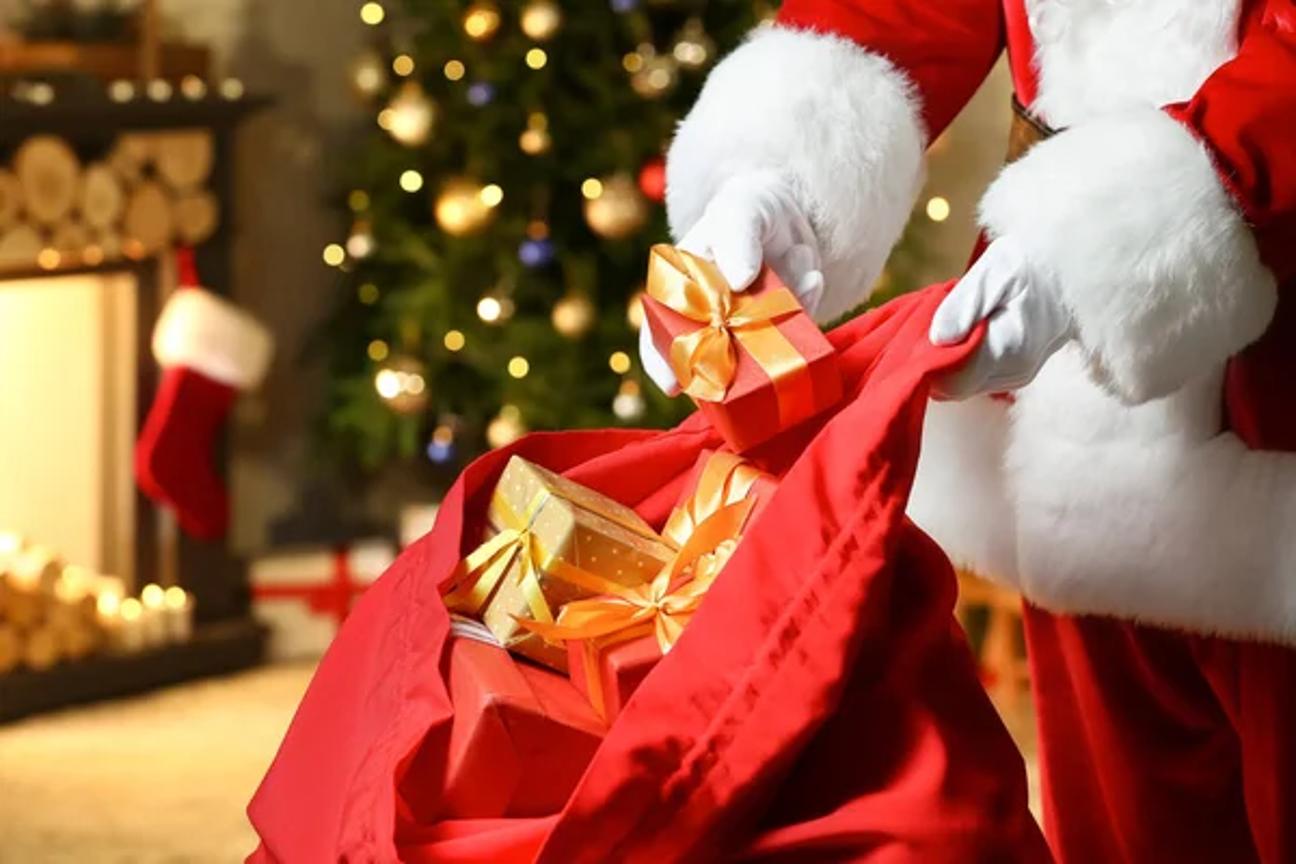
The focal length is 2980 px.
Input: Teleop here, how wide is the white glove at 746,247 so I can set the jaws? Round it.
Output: 0.1 metres.
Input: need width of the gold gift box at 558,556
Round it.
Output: 0.1 metres.
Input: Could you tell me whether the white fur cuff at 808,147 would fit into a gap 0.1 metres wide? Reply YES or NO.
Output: NO.
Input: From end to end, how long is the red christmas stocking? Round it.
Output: 0.4 metres.
